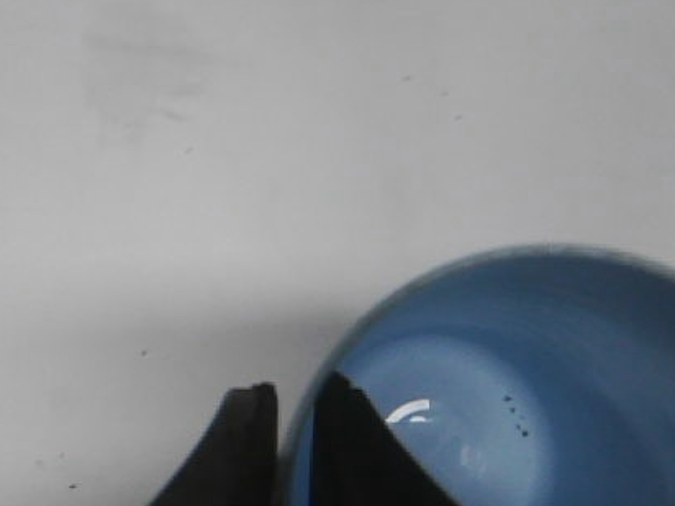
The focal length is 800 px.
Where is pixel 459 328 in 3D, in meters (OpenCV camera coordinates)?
(0.028, 0.018, 0.189)

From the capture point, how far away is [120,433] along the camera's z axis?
236mm

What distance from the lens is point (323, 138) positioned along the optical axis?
0.849ft

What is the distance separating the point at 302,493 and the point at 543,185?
0.563 feet

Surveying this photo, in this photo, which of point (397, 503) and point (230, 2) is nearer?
point (397, 503)

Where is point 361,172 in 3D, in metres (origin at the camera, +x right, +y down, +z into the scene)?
(0.008, -0.026, 0.260)

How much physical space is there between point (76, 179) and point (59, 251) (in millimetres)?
23

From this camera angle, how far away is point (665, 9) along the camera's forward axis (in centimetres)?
28.5

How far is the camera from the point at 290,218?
25.4 centimetres

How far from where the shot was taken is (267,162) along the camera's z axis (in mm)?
255

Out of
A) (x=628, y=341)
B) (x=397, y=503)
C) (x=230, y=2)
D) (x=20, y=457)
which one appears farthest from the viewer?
(x=230, y=2)

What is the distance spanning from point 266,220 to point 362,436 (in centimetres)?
15.6

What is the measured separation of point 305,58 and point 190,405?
0.381ft

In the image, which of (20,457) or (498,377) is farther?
(20,457)

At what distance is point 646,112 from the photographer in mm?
279

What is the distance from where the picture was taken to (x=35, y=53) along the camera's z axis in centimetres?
24.4

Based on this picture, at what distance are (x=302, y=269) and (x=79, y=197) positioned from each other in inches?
2.84

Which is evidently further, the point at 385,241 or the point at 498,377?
the point at 385,241

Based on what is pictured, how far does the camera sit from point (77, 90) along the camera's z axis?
0.807 feet

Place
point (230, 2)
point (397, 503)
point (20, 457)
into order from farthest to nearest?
point (230, 2)
point (20, 457)
point (397, 503)

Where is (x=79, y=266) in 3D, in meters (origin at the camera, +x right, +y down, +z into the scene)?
(-0.078, 0.004, 0.240)

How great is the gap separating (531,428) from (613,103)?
0.135 metres

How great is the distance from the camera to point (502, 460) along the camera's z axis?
19.0 cm
